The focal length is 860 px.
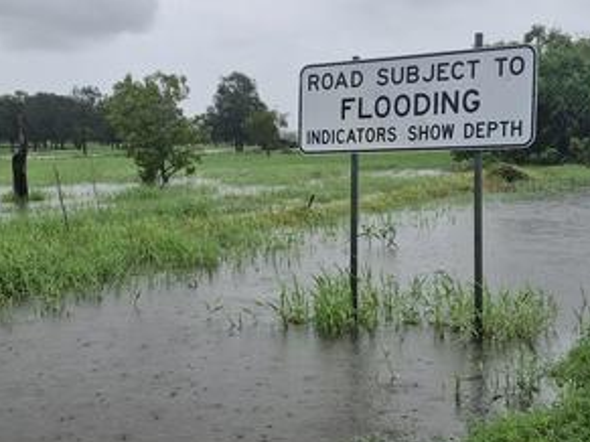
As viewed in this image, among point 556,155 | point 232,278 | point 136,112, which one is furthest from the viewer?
point 556,155

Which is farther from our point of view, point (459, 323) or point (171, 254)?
point (171, 254)

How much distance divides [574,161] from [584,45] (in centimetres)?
654

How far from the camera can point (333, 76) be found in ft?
27.7

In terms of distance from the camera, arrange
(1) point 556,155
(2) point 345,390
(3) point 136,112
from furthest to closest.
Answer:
(1) point 556,155 → (3) point 136,112 → (2) point 345,390

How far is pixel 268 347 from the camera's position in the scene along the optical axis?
7714mm

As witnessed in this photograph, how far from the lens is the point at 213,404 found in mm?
5987

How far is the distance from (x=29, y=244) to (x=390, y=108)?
276 inches

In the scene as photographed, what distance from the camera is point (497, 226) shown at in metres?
17.1

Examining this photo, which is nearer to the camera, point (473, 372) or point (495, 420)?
point (495, 420)

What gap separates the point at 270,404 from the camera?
597cm

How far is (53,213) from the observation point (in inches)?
714

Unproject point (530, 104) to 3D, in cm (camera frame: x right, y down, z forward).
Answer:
(196, -97, 717)

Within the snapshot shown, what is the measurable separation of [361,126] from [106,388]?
11.5 ft

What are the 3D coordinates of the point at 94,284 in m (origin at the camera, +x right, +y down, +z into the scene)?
(-2.54, 0.81, 10.84)

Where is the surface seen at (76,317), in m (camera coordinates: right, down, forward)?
(-2.34, 1.03, 9.12)

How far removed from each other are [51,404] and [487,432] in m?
3.05

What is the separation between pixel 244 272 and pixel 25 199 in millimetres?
14332

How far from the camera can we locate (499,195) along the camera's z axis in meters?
24.8

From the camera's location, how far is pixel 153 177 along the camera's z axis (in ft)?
96.4

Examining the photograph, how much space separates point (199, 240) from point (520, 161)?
28.1 meters

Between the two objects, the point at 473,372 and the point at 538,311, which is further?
the point at 538,311

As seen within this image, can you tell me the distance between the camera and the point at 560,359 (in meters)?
6.80
